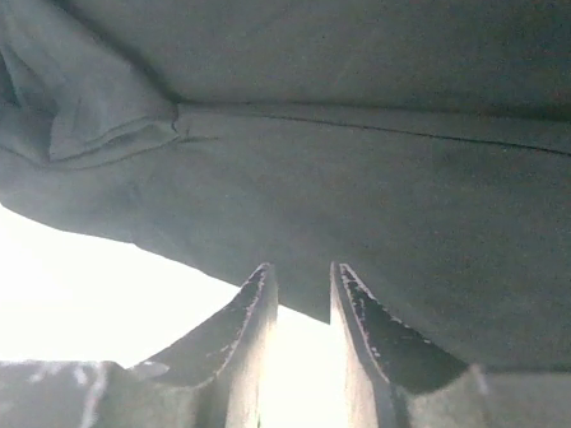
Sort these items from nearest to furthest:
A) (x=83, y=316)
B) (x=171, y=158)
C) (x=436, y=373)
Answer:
(x=436, y=373)
(x=171, y=158)
(x=83, y=316)

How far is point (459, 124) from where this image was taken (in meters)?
0.176

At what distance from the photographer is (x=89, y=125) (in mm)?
314

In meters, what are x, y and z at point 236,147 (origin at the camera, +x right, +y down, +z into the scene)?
(-0.024, -0.033, 0.247)

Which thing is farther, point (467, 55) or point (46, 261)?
point (46, 261)

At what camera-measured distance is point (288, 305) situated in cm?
26.1

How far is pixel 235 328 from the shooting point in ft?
0.309

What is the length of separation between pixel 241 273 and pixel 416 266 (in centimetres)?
10.4

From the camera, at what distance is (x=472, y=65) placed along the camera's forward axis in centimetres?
16.9

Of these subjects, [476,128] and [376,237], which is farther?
[376,237]

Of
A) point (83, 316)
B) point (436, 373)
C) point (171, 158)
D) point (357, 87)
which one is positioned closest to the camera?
point (436, 373)

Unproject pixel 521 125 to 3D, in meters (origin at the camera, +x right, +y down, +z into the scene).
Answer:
(0.080, -0.030, 0.163)

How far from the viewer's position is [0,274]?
53.3 cm

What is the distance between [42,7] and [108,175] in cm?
10.6

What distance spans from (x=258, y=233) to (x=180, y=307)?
0.108 meters

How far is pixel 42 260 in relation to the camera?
0.450 m

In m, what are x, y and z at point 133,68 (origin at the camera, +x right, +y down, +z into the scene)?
(-0.082, -0.079, 0.273)

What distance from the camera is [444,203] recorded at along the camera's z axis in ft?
0.620

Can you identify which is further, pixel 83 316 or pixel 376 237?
pixel 83 316

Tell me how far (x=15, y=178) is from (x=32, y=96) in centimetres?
5.9

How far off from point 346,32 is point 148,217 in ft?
0.562

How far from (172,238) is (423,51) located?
0.185 m

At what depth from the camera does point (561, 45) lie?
5.93 inches
